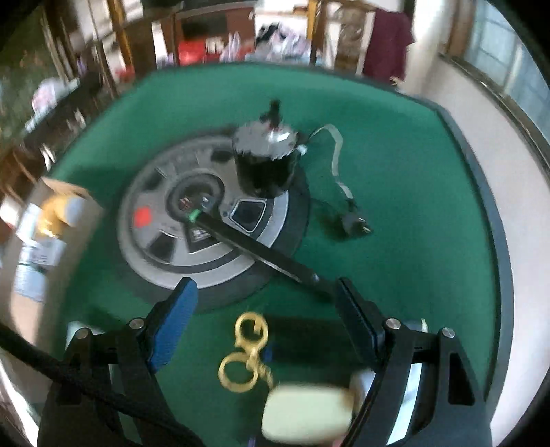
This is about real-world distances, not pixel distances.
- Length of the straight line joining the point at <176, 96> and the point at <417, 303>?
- Best guess: 491 millimetres.
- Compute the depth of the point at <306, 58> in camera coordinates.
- I'd estimate 1207 millimetres.
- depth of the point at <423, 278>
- It's about 158 millimetres away.
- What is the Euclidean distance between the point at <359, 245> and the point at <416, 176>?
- The distance is about 143 millimetres.
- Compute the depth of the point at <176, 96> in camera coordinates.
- I'd estimate 339 millimetres.
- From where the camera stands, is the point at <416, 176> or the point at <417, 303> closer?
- The nearer one is the point at <417, 303>.
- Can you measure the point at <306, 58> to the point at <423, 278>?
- Around 1685 millimetres.
